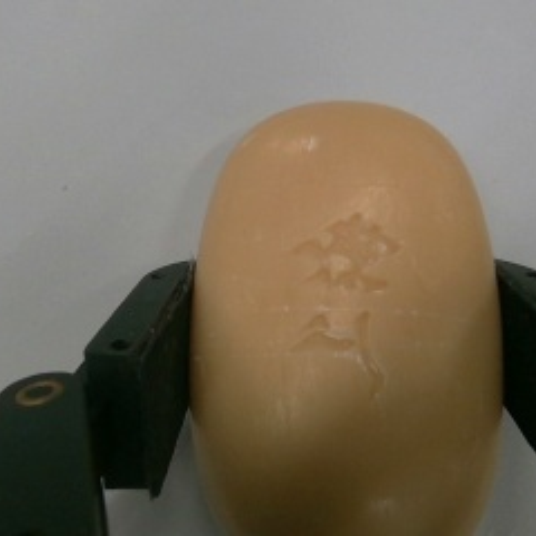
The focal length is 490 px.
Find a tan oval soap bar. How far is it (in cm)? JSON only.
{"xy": [345, 374], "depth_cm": 7.1}
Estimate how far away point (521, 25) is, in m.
0.129
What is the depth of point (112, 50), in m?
0.129
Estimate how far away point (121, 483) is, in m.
0.070
